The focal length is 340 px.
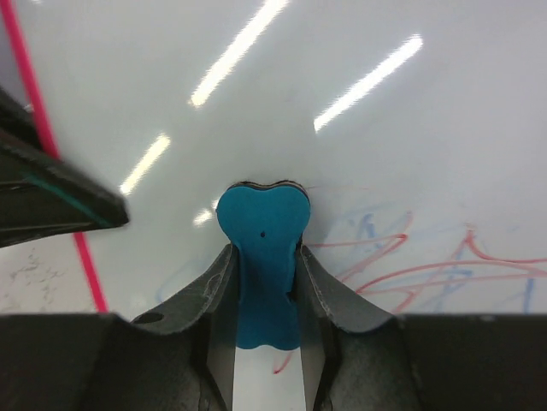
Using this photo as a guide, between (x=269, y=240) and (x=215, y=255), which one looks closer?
(x=269, y=240)

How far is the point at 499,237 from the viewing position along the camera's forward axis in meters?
0.157

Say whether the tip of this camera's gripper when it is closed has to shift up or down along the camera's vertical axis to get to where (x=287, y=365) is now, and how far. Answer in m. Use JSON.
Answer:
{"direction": "down", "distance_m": 0.067}

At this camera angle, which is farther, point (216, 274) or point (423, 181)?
point (423, 181)

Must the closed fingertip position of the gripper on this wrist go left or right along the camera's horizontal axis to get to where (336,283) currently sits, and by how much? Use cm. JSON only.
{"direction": "right", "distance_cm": 2.1}

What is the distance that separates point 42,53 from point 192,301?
0.409 ft

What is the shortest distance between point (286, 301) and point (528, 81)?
0.447 ft

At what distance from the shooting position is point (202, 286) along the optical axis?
97 mm

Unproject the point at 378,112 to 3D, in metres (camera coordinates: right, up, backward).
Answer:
(0.046, 0.040, -0.144)

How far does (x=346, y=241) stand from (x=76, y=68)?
14.1 cm

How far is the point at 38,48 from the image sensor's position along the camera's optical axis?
135 millimetres

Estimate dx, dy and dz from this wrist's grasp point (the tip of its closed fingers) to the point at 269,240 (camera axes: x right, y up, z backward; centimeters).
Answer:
(0.1, 0.7, 1.7)

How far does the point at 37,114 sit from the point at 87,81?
0.086 feet

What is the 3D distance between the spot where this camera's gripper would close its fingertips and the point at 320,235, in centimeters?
2.9

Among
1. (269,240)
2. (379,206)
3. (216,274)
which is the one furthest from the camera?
(379,206)

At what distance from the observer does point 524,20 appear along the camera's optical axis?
13.3 cm

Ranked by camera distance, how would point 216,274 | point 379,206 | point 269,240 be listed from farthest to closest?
point 379,206 → point 269,240 → point 216,274

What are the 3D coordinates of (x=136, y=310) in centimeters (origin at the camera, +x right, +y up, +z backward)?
(-6.8, -5.2, -16.7)

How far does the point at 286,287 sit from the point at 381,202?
0.197 ft

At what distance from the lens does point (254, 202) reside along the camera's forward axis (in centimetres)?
12.9

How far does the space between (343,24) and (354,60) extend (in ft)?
0.048

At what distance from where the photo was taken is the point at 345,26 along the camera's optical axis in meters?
0.135

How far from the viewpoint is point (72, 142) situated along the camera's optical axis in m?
0.145

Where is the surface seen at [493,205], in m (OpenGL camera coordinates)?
(0.102, 0.001, -0.153)

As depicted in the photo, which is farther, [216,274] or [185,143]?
[185,143]

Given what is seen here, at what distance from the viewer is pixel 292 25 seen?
135 mm

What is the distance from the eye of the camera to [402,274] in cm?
16.5
